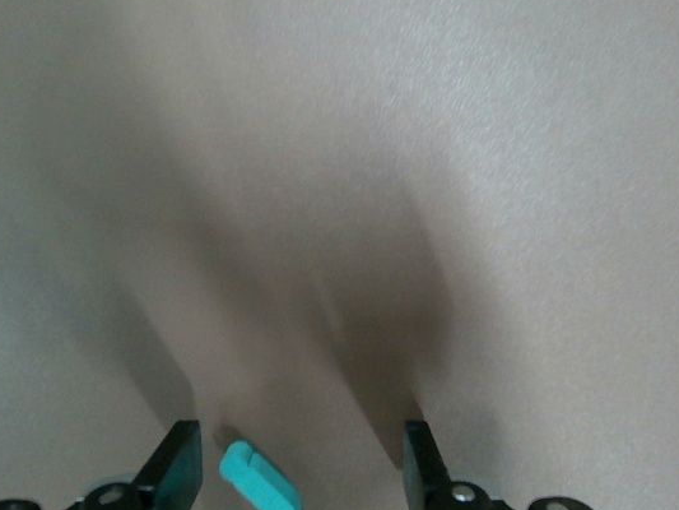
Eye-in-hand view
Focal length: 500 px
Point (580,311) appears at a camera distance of 5.6 inches.
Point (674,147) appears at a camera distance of 5.2 inches.
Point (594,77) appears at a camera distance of 5.2 inches.
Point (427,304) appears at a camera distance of 5.7 inches.
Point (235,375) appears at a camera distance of 6.1 inches.
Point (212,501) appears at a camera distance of 6.4 inches.
